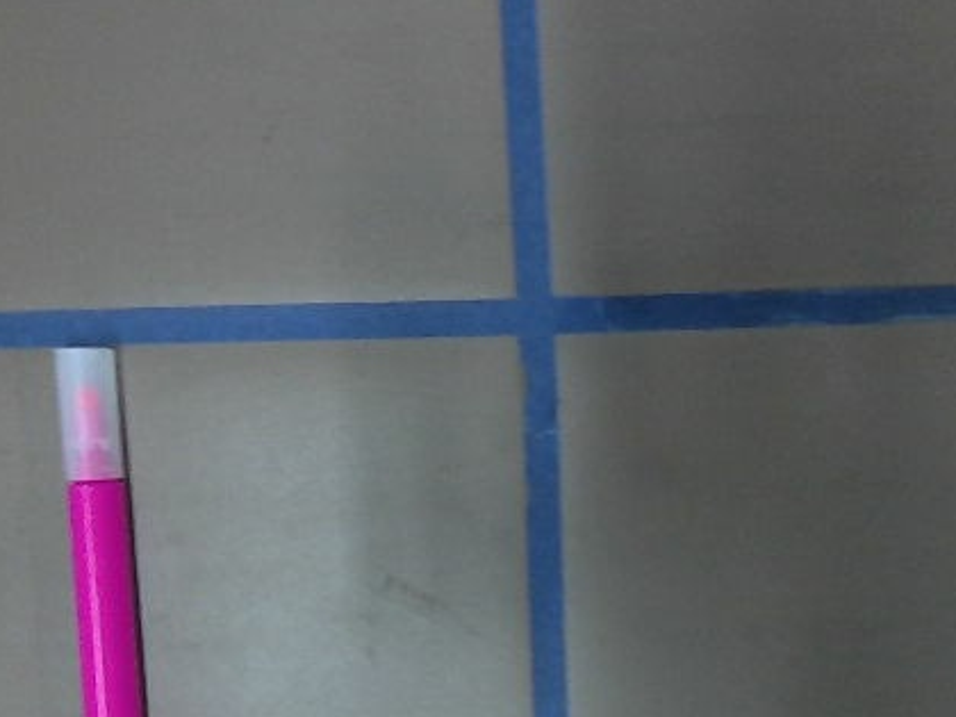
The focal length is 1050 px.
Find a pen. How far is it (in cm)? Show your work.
Position in the image: (105, 592)
Edge pixels: (75, 593), (134, 589)
Apparent span = sqrt((134 - 75)^2 + (593 - 589)^2) = 59 px
Real span: about 1.5 cm
Distance from the camera = focal length * real span / apparent span = 1050 * 1.5 / 59 = 26.7 cm
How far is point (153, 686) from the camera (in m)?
0.289
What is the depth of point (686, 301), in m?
0.276
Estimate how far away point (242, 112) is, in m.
0.273
